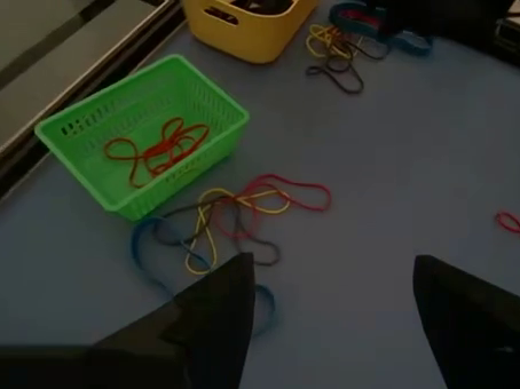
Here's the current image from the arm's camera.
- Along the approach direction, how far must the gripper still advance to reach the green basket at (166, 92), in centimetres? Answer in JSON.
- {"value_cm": 31.0}
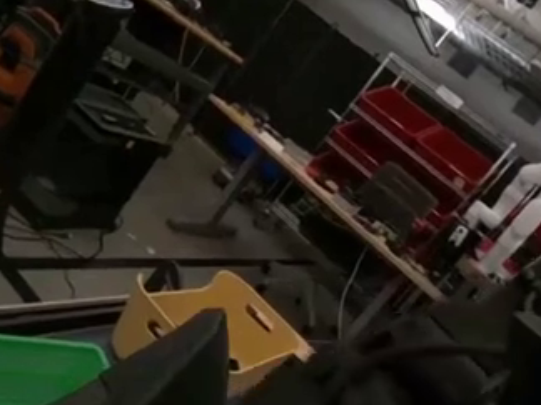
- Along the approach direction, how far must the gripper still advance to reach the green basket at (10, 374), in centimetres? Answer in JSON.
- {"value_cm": 24.2}
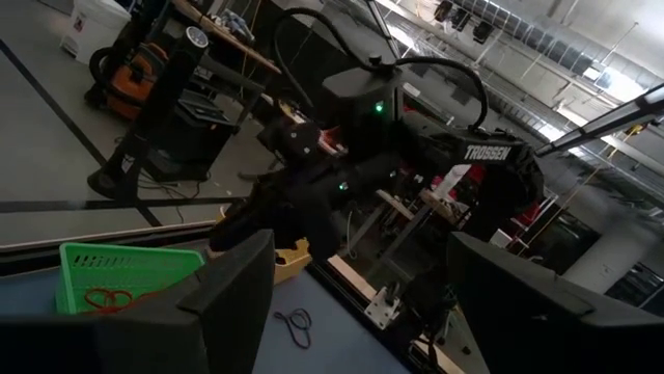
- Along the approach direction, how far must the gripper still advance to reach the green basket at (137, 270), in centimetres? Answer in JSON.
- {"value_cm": 23.9}
